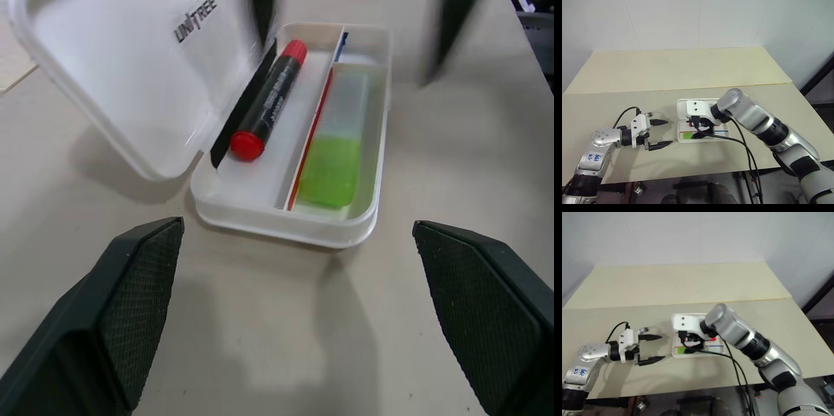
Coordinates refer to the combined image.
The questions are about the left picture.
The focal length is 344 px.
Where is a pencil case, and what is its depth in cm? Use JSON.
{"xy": [366, 138], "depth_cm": 18.1}
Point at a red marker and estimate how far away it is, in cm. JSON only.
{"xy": [271, 98], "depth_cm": 19.5}
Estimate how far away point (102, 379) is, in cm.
6.3
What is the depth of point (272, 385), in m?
0.12
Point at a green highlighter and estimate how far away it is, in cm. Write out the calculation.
Position in the image: (335, 152)
Edge pixels: (314, 131), (361, 141)
Size in pixels = √((361 − 314)² + (141 − 131)²) = 48 px
Actual size ≈ 2.5 cm
Depth = focal length × actual size / size in pixels = 344 × 2.5 / 48 = 17.9 cm
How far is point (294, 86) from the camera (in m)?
0.23
